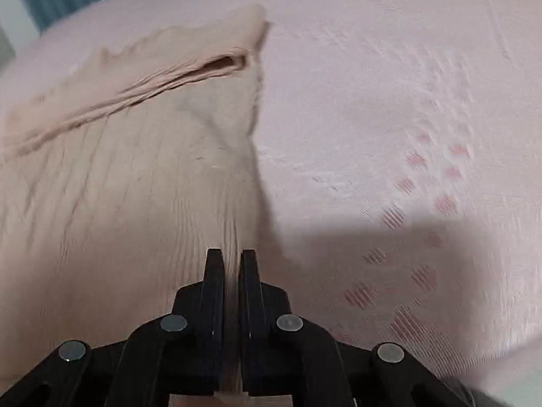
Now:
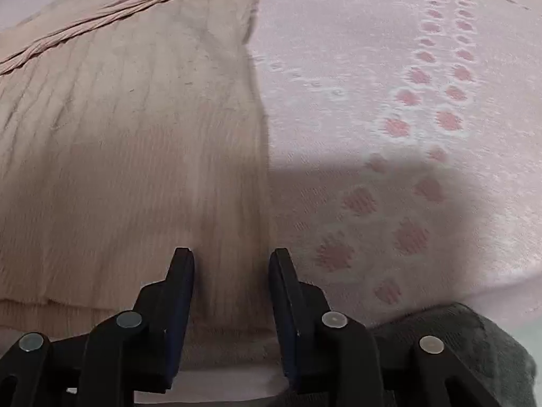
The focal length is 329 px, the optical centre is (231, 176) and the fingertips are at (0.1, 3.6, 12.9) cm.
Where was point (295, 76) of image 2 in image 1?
[298, 170]
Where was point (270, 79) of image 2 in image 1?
[274, 175]
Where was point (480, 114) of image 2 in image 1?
[477, 190]
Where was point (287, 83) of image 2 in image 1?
[291, 179]
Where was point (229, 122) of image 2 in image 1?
[234, 216]
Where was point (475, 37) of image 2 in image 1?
[471, 108]
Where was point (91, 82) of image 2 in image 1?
[104, 172]
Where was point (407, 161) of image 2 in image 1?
[405, 250]
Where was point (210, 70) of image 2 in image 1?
[216, 162]
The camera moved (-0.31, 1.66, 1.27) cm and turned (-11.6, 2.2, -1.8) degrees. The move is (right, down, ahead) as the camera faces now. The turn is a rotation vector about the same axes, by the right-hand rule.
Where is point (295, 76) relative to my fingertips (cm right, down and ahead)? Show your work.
In image 1: (298, 170)
Lens distortion: too large to triangulate
Depth ≈ 18.8 cm
Right of the camera ≈ 3.8 cm
Down from the camera ≈ -6.0 cm
Offset = (right, down, depth) - fingertips = (3.8, -6.0, 18.8) - (0.1, 3.6, 12.9) = (3.7, -9.6, 5.9) cm
Between the fingers? no
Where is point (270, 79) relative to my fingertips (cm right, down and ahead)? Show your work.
In image 1: (274, 175)
Lens distortion: too large to triangulate
Depth ≈ 19.2 cm
Right of the camera = (x - centre x) * depth / focal length = (270 - 231) * 19.2 / 329 = 2.3 cm
Down from the camera = (y - centre y) * depth / focal length = (79 - 176) * 19.2 / 329 = -5.7 cm
Offset = (right, down, depth) - fingertips = (2.3, -5.7, 19.2) - (0.1, 3.6, 12.9) = (2.2, -9.3, 6.3) cm
Between the fingers? no
